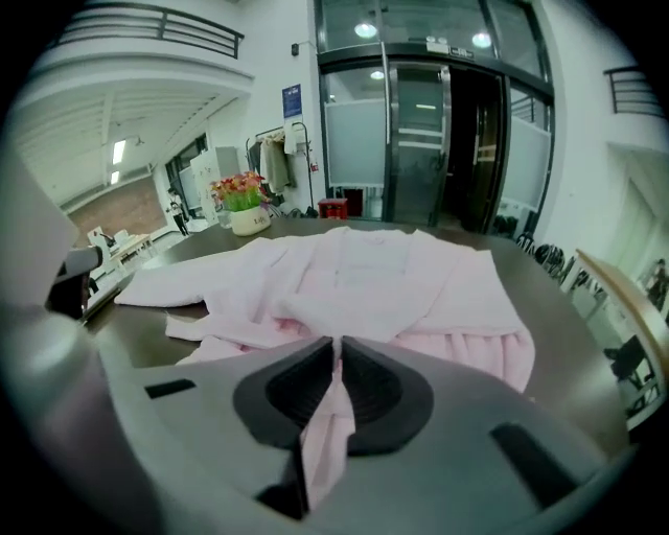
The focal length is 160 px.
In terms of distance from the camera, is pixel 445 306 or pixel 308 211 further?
pixel 308 211

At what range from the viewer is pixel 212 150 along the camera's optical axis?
71.33 inches

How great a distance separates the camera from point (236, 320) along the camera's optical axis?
167 mm

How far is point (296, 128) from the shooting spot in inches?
63.16

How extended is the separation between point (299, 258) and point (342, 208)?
1.77 metres

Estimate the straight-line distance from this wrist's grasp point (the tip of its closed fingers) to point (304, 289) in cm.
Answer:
12.0

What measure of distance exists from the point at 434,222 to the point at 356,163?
144.0 cm

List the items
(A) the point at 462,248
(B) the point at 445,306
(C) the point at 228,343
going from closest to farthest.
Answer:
1. (C) the point at 228,343
2. (B) the point at 445,306
3. (A) the point at 462,248

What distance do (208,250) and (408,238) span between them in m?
0.54

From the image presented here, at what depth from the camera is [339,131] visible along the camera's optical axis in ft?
6.22

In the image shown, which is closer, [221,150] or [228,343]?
[228,343]

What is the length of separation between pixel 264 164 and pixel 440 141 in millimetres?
2249

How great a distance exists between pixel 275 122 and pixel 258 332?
2.73m

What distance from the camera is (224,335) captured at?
0.476 ft

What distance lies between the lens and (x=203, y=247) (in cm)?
40.6

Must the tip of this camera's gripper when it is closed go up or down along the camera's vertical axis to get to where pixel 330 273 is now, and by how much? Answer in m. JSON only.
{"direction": "up", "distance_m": 0.036}

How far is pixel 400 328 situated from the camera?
15.8cm

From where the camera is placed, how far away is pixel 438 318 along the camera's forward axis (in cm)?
16.4

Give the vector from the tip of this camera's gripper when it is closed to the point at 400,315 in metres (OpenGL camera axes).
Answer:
(0.083, -0.009, -0.068)

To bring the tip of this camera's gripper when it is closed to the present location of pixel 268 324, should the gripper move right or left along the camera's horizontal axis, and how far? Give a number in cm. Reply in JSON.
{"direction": "left", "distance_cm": 7.3}

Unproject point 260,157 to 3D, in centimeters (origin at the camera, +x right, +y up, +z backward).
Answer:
(-95.0, 132.3, -165.3)

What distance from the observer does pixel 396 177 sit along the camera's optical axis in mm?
1975

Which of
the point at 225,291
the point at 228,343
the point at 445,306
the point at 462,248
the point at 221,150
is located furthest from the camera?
the point at 221,150

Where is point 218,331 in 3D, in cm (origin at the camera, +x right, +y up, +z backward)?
(-13.5, -8.0, -14.8)

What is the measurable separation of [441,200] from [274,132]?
2.46 meters

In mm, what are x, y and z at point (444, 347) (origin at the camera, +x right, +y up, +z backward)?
(115, -90, -136)

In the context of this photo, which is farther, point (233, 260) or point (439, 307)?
point (233, 260)
